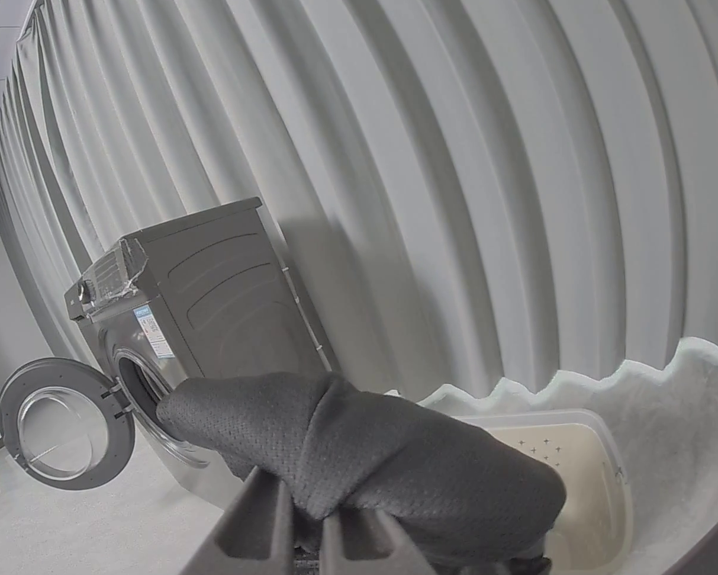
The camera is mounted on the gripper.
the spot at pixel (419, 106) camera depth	28 inches
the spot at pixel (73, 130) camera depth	44 inches
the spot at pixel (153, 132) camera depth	38 inches
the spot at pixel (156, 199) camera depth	43 inches
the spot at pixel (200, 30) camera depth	28 inches
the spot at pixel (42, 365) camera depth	23 inches
